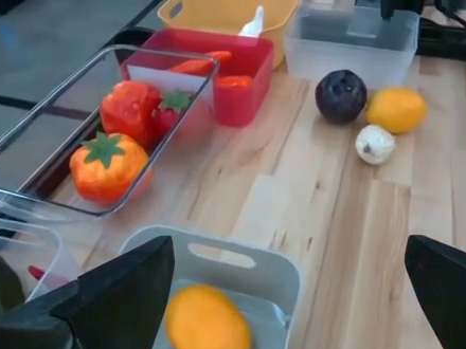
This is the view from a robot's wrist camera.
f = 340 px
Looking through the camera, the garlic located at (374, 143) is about 39 centimeters away.
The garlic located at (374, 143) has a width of 4 centimeters.
